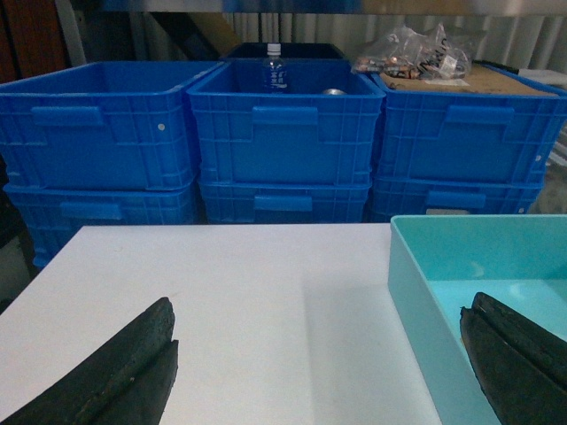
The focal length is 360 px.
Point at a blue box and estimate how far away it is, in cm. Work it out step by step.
Position in the image: (304, 136)
Edges: (197, 122), (375, 122)
Apparent span = 375 - 197 = 178 px
Real span ≈ 28.6 cm
Distance from the camera = focal length · real span / apparent span = 360 · 28.6 / 178 = 57.8 cm
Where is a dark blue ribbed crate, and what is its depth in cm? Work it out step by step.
Position in the image: (54, 214)
Edges: (26, 225), (191, 223)
Apparent span = √((191 - 26)² + (225 - 223)²) = 165 px
Real span ≈ 29.4 cm
Distance from the camera = focal length · real span / apparent span = 360 · 29.4 / 165 = 64.1 cm
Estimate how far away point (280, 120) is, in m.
0.553
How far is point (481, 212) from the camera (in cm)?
67.7
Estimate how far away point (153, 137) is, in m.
0.543
